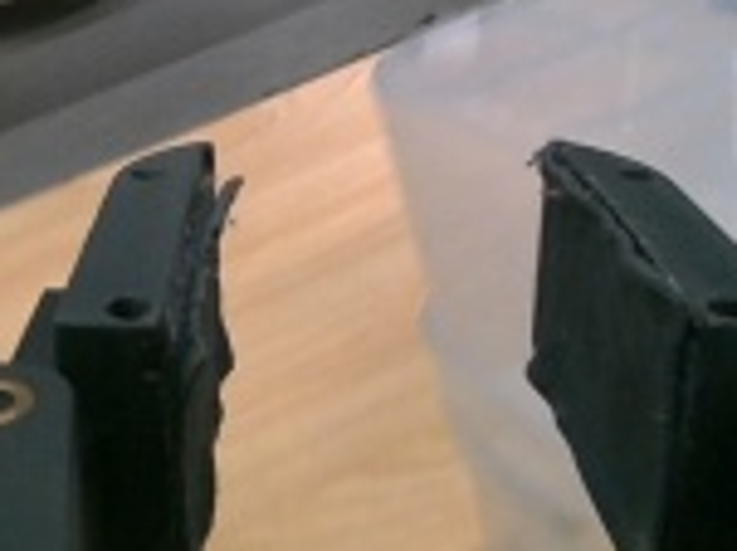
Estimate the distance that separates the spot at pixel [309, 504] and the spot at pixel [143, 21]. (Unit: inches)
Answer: Around 64.2 inches
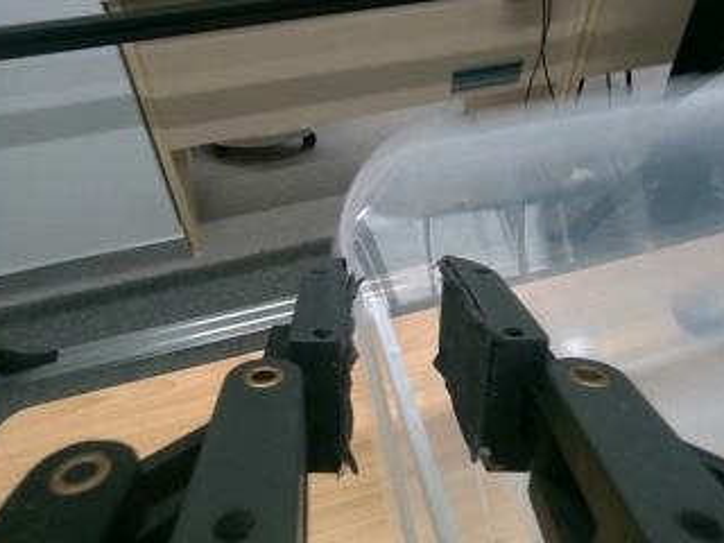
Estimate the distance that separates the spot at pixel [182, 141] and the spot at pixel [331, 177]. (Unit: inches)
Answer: Around 23.7 inches
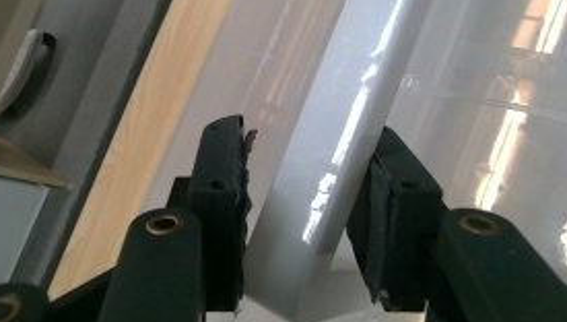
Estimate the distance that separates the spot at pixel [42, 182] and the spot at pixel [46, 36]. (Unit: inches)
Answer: Around 27.9 inches
